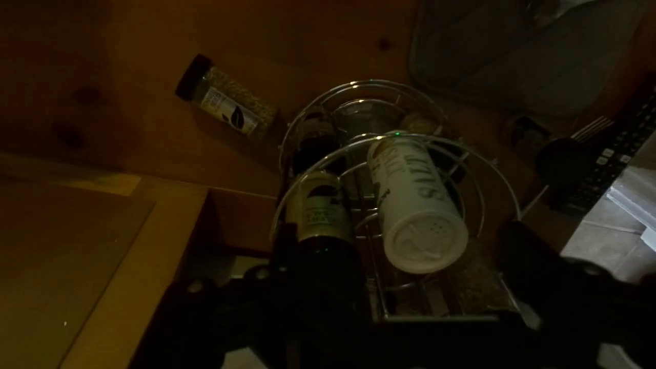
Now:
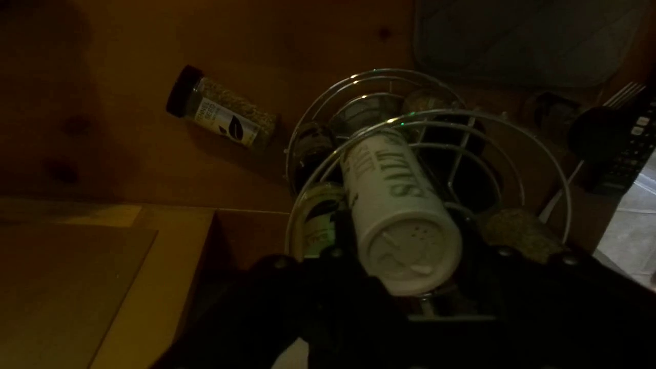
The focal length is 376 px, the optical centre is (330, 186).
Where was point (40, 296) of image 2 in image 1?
[46, 251]
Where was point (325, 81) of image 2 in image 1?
[325, 82]
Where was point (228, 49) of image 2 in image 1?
[238, 42]
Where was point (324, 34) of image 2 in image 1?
[329, 39]
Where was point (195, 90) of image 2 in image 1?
[204, 78]
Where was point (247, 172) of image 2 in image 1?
[244, 157]
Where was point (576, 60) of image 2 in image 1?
[555, 91]
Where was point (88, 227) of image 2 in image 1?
[91, 192]
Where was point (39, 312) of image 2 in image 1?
[45, 265]
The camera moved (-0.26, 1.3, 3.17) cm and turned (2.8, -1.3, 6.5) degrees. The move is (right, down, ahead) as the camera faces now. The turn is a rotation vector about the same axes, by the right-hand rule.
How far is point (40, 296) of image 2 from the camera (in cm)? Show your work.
In image 1: (46, 251)
Lens distortion: small
With the camera's turn undone = (46, 251) rotated by (-2.8, 1.3, -6.5) degrees = (66, 300)
Shift in x = 66 - 40 = 26 px
Pixels from centre = 66 - 330 = -264 px
Depth = (focal length * move right - pixels from centre * move ahead) / shift = (376 * (-0.26) - (-264) * 3.17) / 26 = (-97.76 - (-836.88)) / 26 = 739.12 / 26 = 28.4 cm
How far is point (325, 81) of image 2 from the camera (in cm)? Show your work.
In image 1: (325, 82)
Lens distortion: small
With the camera's turn undone = (325, 82) rotated by (-2.8, 1.3, -6.5) degrees = (323, 102)
Shift in y = 102 - 81 = 21 px
Pixels from centre = 102 - 186 = -84 px
Depth = (focal length * move down - pixels from centre * move ahead) / shift = (376 * 1.3 - (-84) * 3.17) / 21 = (488.8 - (-266.28)) / 21 = 755.08 / 21 = 36.0 cm
